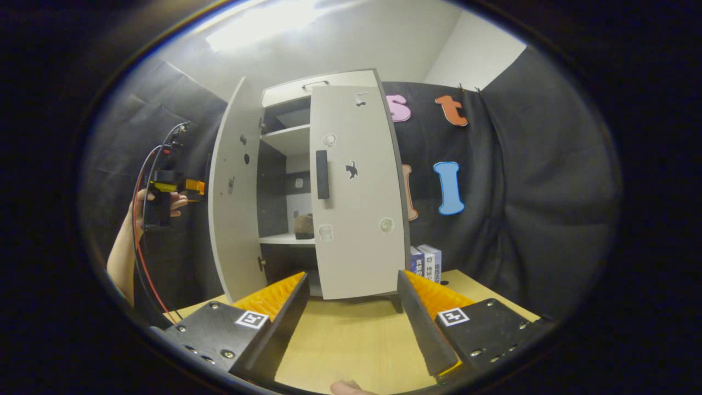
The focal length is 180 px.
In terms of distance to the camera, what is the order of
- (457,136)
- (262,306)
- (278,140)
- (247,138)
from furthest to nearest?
1. (457,136)
2. (278,140)
3. (247,138)
4. (262,306)

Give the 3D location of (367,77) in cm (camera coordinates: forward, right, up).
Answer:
(58.6, 7.1, 61.4)

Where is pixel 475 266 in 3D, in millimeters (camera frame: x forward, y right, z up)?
(822, 767, -455)

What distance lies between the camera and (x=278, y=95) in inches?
23.74

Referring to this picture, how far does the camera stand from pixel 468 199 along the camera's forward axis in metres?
0.822

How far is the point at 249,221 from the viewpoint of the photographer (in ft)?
1.678

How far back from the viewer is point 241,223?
0.469m

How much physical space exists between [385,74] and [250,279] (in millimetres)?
2605

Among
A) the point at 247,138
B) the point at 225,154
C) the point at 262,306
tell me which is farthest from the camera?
the point at 247,138

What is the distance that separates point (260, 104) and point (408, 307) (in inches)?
32.84

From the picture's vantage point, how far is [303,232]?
1.810 feet

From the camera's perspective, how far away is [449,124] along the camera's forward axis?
0.837 metres

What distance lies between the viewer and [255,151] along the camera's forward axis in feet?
1.864

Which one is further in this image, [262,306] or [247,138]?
[247,138]

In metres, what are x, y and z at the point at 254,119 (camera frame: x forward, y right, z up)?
(0.532, -0.374, 0.356)

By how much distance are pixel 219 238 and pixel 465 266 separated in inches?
46.62

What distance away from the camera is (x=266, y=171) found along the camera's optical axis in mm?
657

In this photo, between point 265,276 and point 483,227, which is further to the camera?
point 483,227

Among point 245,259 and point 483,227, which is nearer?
point 245,259

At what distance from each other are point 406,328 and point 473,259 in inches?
27.57

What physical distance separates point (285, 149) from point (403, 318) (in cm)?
95.4

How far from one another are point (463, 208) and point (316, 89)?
36.82 inches

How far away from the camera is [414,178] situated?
850 millimetres
